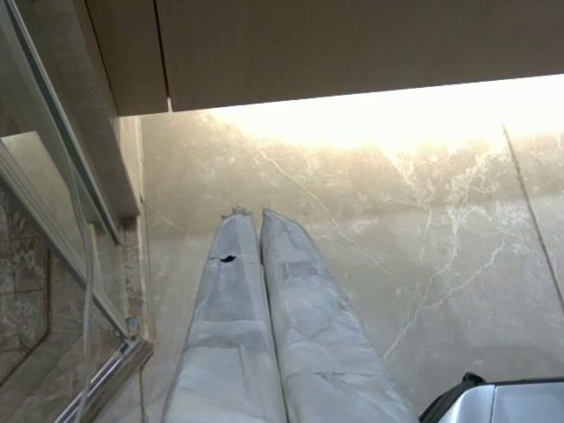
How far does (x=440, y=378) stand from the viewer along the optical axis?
2.433ft

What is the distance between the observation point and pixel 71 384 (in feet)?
2.119

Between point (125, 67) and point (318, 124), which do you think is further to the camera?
point (318, 124)

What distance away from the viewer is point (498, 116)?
3.030ft

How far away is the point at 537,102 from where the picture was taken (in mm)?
941

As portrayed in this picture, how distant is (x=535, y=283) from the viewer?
2.666 feet

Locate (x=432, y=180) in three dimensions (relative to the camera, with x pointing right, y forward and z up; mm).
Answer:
(213, 865, 43)

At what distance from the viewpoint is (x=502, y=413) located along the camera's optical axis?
49.9cm

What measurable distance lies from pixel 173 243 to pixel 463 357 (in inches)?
16.33

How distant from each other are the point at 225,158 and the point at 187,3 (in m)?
0.362

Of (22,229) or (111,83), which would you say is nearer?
(111,83)

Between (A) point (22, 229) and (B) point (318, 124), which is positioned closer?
(A) point (22, 229)

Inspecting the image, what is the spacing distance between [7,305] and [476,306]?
0.624 meters

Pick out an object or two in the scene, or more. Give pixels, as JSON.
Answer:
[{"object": "thin white cable", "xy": [87, 311]}]

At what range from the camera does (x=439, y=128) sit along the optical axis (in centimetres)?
90.3

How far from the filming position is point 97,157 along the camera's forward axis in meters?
0.590

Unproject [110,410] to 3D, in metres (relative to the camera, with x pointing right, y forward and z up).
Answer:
(-0.216, 0.663, -0.248)

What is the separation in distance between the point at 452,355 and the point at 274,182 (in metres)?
0.338
